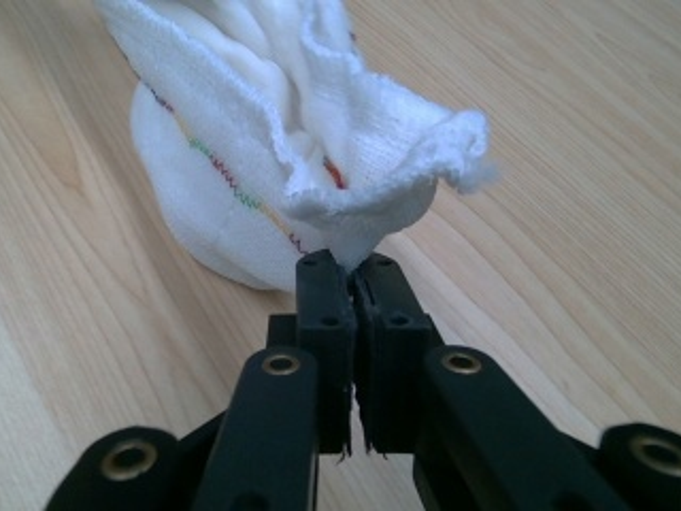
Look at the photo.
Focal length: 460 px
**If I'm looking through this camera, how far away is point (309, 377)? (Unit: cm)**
6.6

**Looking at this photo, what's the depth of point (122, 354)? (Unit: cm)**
13.6

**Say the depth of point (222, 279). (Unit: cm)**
15.6

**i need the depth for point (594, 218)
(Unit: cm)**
20.9

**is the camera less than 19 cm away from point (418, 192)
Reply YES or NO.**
YES

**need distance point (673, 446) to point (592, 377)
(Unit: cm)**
12.5

